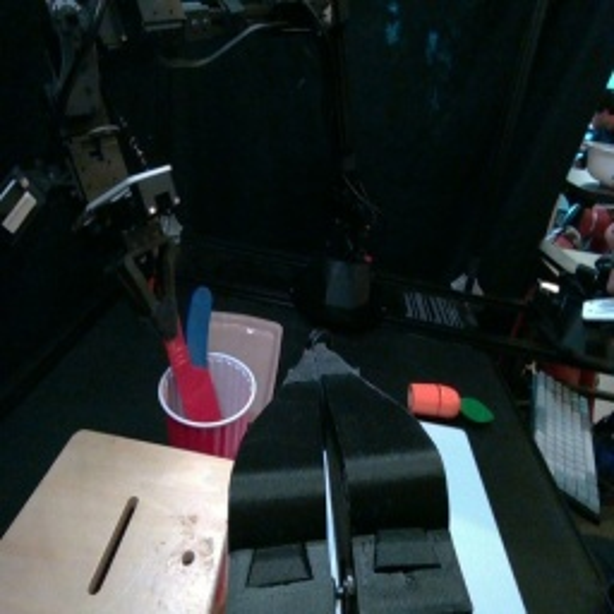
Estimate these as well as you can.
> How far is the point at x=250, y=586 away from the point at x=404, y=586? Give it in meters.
about 0.027 m
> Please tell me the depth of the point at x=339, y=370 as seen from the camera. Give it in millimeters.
about 122 mm
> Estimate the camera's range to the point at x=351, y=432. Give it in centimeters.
about 8.9 cm
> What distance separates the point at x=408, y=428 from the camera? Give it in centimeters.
about 8.6 cm
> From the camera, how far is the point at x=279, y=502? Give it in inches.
about 2.8 in
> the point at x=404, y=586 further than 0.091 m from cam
no
